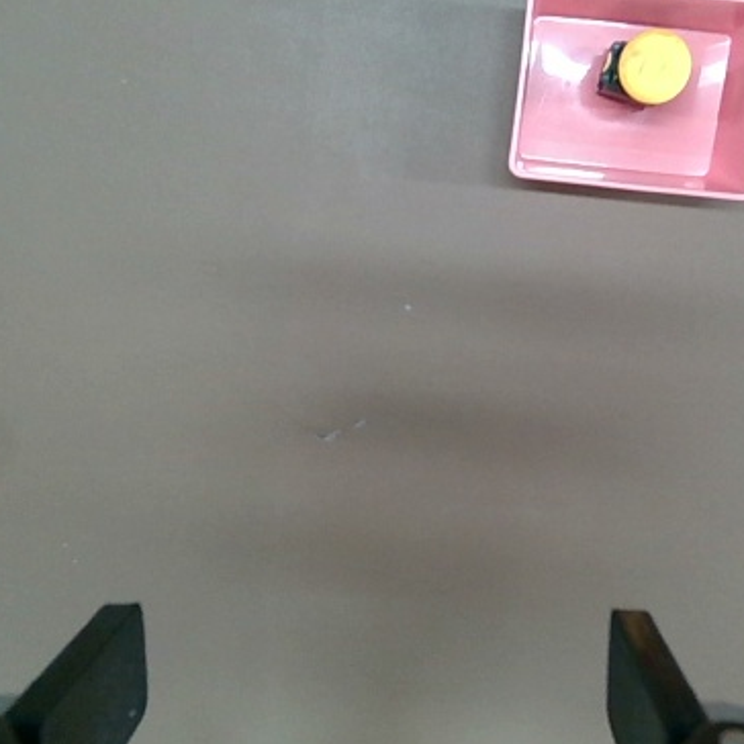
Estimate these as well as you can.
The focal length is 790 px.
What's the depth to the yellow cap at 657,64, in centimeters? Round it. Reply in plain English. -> Looking through the camera, the yellow cap at 657,64 is about 42 cm away.
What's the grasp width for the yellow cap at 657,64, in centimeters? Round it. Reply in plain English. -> Width-wise, the yellow cap at 657,64 comes in at 4 cm.
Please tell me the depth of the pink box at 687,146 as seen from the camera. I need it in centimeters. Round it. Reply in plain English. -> The distance from the camera to the pink box at 687,146 is 51 cm.
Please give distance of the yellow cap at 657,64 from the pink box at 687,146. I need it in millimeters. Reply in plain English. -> Measured in 3D, the distance from the yellow cap at 657,64 to the pink box at 687,146 is 102 mm.
